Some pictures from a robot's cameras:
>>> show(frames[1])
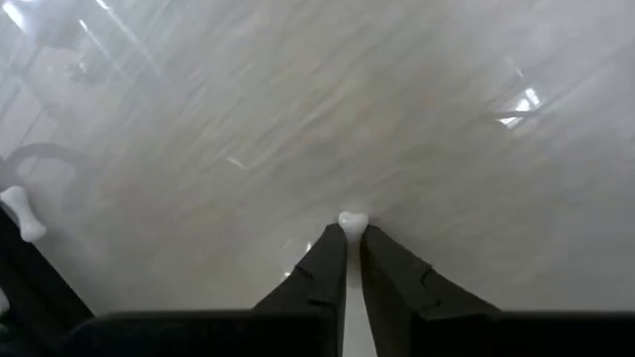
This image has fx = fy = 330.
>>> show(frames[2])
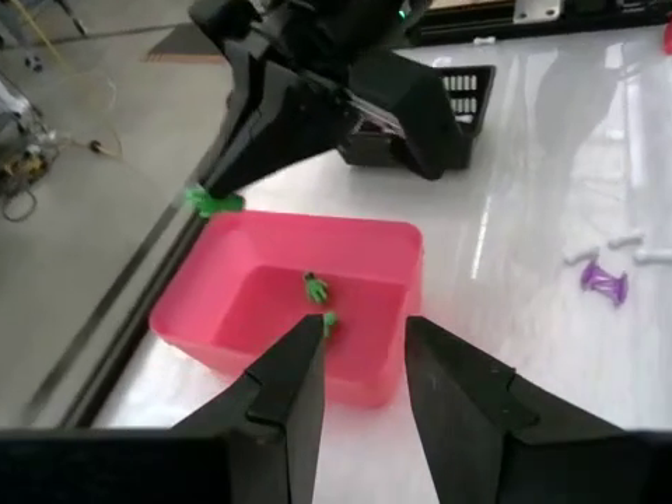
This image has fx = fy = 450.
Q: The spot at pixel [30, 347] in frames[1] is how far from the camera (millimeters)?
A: 136 mm.
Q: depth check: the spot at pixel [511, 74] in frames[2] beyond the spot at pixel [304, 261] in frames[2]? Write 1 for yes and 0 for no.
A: 1
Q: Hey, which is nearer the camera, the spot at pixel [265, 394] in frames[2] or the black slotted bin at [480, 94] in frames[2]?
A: the spot at pixel [265, 394] in frames[2]
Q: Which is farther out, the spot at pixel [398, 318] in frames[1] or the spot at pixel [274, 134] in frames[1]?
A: the spot at pixel [274, 134] in frames[1]
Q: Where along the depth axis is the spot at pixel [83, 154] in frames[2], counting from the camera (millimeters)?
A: The depth is 2450 mm.
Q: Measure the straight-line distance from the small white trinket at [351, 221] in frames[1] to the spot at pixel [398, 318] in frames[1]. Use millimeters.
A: Close to 42 mm.
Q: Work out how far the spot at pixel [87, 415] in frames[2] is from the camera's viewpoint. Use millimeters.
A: 363 mm or so.
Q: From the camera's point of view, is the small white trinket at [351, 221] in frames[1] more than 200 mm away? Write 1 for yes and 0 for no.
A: 0
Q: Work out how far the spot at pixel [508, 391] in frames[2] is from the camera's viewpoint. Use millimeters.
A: 69 mm or so.
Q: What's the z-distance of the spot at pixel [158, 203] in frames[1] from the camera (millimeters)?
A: Approximately 128 mm.
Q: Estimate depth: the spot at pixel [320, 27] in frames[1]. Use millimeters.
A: 97 mm from the camera.
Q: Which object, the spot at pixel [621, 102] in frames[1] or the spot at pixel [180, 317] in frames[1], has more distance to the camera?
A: The spot at pixel [621, 102] in frames[1] sits farther back.
